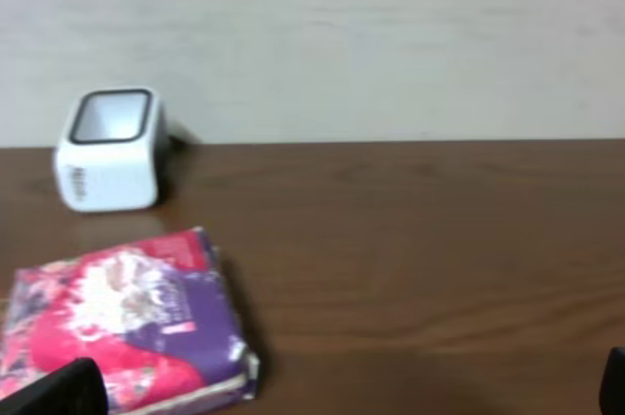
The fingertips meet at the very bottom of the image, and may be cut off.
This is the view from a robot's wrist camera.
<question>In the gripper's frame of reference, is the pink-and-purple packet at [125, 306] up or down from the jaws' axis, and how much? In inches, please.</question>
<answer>down by 3</answer>
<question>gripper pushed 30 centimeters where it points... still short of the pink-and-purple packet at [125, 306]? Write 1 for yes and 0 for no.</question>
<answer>0</answer>
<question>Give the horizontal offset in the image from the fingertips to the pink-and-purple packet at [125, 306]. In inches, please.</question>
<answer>left by 5</answer>
